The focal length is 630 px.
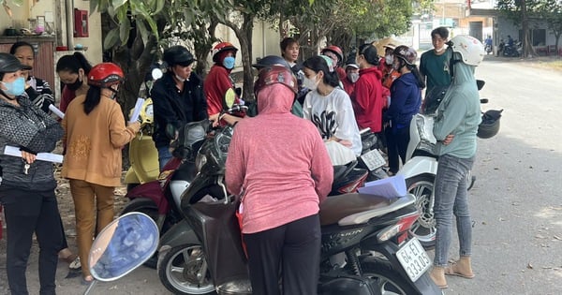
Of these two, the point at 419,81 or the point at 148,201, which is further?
the point at 419,81

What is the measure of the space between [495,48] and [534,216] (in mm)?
47617

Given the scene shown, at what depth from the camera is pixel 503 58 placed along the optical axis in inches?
1756

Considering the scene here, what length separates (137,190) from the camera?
5043 mm

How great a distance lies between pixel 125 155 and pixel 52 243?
4.14 m

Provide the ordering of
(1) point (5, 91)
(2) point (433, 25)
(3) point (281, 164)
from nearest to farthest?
1. (3) point (281, 164)
2. (1) point (5, 91)
3. (2) point (433, 25)

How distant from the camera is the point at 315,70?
17.0 ft

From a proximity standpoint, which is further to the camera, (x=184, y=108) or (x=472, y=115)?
(x=184, y=108)

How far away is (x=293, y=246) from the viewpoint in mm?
3199

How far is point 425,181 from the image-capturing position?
552cm

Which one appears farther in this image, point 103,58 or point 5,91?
point 103,58

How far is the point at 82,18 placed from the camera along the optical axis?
1344 centimetres

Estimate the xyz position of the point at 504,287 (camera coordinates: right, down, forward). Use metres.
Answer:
(1.68, 1.05, 4.71)

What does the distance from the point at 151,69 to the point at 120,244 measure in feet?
8.34

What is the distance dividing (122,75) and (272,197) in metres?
2.01

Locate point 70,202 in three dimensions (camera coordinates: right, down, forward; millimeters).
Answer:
(-2405, 632, 7164)

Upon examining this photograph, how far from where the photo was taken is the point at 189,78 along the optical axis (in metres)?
5.89

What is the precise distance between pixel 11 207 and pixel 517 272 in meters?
3.79

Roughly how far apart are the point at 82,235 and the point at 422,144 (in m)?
2.92

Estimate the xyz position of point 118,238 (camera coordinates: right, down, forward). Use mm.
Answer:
(-822, 459, 3168)

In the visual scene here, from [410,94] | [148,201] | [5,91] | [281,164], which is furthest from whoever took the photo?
[410,94]

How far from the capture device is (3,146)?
399 cm

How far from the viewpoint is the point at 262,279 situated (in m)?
3.29
